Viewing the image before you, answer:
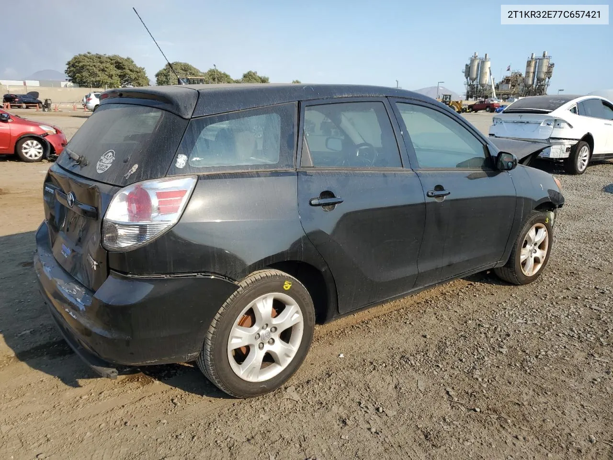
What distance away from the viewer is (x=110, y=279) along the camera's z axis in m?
2.29

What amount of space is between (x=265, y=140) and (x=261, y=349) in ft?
3.93

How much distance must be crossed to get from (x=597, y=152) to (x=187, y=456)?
1191 centimetres

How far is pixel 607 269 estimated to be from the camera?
16.1 feet

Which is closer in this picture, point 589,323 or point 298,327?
point 298,327

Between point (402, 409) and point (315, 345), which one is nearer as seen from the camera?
point (402, 409)

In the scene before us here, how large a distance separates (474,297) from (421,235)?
4.24 feet

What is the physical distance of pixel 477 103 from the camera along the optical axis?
5809cm

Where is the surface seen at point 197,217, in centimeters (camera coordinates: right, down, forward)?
(-54, -6, 233)

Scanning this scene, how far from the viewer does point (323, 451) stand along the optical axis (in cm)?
233

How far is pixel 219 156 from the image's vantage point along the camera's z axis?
2520 millimetres

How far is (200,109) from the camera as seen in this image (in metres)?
2.49

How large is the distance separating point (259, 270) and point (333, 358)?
3.26ft

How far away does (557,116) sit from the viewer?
1016 centimetres

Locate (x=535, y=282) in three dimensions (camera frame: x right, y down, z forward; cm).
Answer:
(223, 52, 457)

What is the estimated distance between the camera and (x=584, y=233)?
20.6 feet

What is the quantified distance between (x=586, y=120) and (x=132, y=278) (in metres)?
11.3

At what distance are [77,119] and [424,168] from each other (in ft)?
95.8

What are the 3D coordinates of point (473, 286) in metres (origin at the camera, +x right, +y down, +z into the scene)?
(1.61, 0.54, 4.52)

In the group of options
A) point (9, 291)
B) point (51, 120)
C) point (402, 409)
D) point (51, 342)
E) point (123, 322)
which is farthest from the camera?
point (51, 120)

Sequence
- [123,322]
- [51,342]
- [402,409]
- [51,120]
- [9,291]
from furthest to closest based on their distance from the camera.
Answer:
[51,120]
[9,291]
[51,342]
[402,409]
[123,322]

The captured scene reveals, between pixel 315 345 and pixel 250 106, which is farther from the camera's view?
pixel 315 345

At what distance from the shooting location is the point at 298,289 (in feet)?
8.96
